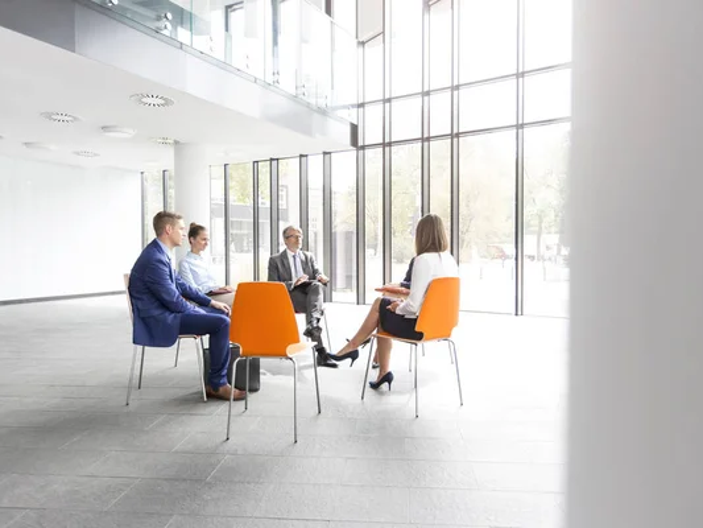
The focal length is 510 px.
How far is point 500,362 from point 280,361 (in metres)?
2.18

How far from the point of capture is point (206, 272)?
192 inches

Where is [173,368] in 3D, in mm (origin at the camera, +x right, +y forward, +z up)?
(-1663, 4772, -979)

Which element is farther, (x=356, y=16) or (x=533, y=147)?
(x=356, y=16)

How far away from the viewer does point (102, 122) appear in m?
7.53

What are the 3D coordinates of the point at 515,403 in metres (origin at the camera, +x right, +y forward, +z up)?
(1.19, 3.70, -1.01)

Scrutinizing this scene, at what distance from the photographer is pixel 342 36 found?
9.46 m

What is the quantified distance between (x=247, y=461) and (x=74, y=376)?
2.62 metres

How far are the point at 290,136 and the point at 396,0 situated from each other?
3737 millimetres

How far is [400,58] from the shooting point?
9.74 metres

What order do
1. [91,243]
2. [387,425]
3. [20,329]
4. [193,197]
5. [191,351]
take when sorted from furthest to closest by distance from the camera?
1. [91,243]
2. [193,197]
3. [20,329]
4. [191,351]
5. [387,425]

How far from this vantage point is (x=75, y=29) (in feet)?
16.3

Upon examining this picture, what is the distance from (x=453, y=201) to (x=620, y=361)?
27.8ft

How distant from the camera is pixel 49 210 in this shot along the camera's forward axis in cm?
1148

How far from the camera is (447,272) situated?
148 inches

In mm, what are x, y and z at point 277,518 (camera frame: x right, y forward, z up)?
(-304, 2101, -1045)

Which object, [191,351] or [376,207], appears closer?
[191,351]

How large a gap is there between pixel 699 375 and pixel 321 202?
10.2 metres

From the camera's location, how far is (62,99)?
6389 millimetres

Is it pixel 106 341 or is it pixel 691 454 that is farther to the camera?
pixel 106 341

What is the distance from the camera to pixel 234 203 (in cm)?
1189

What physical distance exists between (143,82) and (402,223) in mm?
5327

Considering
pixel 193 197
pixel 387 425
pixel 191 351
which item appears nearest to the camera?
pixel 387 425
